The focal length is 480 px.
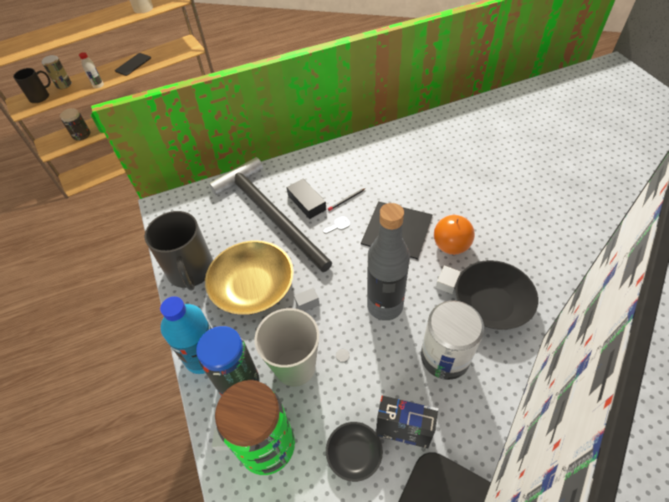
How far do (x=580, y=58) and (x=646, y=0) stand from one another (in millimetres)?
209

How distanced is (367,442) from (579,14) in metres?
1.100

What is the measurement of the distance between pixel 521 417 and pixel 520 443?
0.232 ft

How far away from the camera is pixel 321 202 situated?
899 millimetres

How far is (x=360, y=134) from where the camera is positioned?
104.5 centimetres

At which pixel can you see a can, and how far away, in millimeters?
(451,339), 631 millimeters

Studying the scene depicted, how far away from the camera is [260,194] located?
918mm

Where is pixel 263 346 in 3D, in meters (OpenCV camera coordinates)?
(-0.100, 0.134, 0.676)

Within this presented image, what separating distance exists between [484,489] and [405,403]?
150 mm

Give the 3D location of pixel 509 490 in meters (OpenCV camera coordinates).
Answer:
(0.145, 0.198, 0.398)

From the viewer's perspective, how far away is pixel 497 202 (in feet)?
2.987

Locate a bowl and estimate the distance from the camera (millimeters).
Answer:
(248, 277), 832 millimeters

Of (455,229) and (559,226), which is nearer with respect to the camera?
(455,229)

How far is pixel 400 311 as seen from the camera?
2.542ft

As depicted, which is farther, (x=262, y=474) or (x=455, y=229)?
(x=455, y=229)

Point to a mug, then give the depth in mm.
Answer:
(183, 258), 768 mm

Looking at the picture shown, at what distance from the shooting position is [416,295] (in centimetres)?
79.9

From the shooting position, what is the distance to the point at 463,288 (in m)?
0.784

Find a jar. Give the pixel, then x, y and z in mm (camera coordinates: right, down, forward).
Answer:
(255,427), at (-88, 196, 537)

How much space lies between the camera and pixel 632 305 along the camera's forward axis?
0.912ft

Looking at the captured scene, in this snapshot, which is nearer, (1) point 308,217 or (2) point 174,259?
(2) point 174,259
